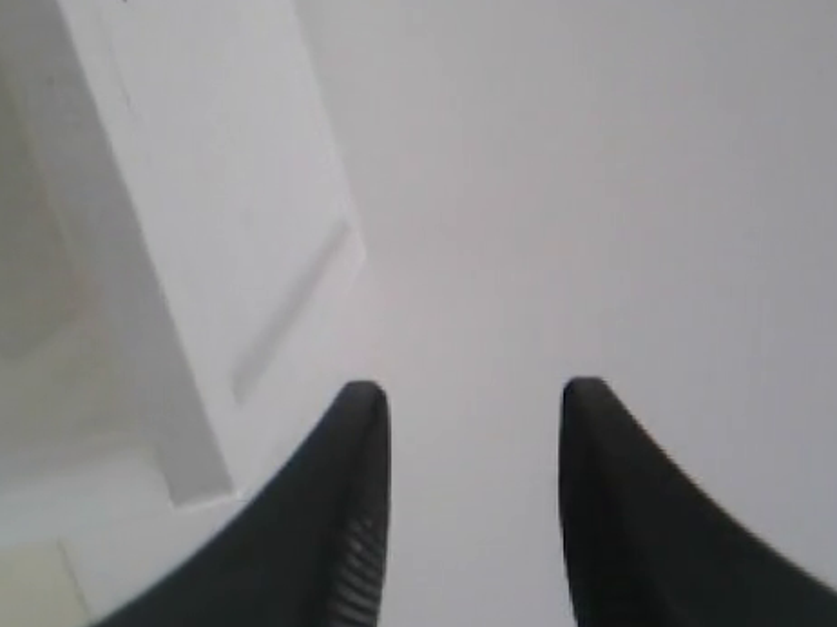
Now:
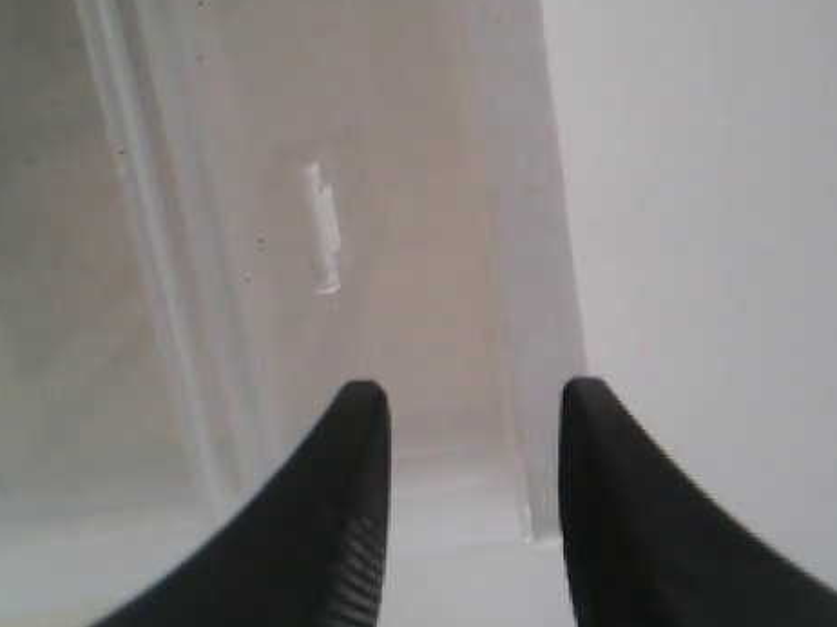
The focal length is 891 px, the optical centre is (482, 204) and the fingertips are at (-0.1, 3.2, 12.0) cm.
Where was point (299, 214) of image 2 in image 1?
out of view
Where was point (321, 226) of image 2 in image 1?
out of view
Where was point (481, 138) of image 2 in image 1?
[53, 178]
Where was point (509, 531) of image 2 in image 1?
[156, 499]
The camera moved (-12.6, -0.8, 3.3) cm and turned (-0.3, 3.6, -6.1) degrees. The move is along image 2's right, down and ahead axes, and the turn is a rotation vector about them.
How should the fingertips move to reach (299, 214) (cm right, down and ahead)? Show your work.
Same point in image 1: out of view, so can't triangulate
Depth ≈ 21.3 cm
Right of the camera = (x − centre x) × depth / focal length = (299 − 482) × 21.3 / 891 = -4.4 cm
Down from the camera = (y − centre y) × depth / focal length = (214 − 204) × 21.3 / 891 = 0.2 cm
From the fingertips = (right, down, depth) − fingertips = (-4.4, 0.2, 21.3) − (-0.1, 3.2, 12.0) = (-4.3, -3.0, 9.3) cm
If I closed now, would that point be between the fingertips? no
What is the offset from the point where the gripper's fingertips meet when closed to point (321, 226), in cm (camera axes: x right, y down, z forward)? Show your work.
Same point in image 1: out of view, so can't triangulate
Depth ≈ 21.4 cm
Right of the camera = (x − centre x) × depth / focal length = (321 − 482) × 21.4 / 891 = -3.9 cm
Down from the camera = (y − centre y) × depth / focal length = (226 − 204) × 21.4 / 891 = 0.5 cm
From the fingertips = (right, down, depth) − fingertips = (-3.9, 0.5, 21.4) − (-0.1, 3.2, 12.0) = (-3.8, -2.7, 9.4) cm
If I closed now, would that point be between the fingertips? no
